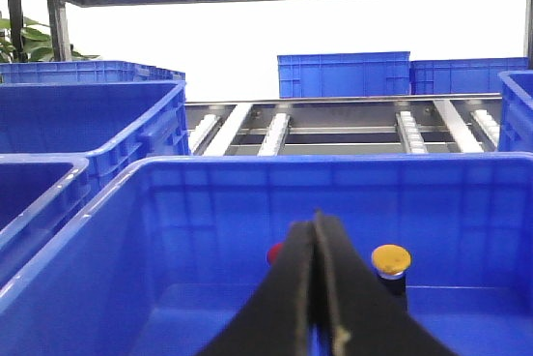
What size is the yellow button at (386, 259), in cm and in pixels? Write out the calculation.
True span: about 3.8 cm
Endpoints: (372, 259), (411, 259)
Span in pixels = 411 - 372 = 39 px
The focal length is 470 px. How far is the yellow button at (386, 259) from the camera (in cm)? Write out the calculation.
Depth = focal length * true span / span in pixels = 470 * 3.8 / 39 = 45.8 cm
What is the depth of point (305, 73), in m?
1.550
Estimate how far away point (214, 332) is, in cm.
49.5
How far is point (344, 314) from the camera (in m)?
0.074
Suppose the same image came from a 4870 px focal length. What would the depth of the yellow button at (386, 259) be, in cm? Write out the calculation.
Depth = focal length * true span / span in pixels = 4870 * 3.8 / 39 = 474.5 cm
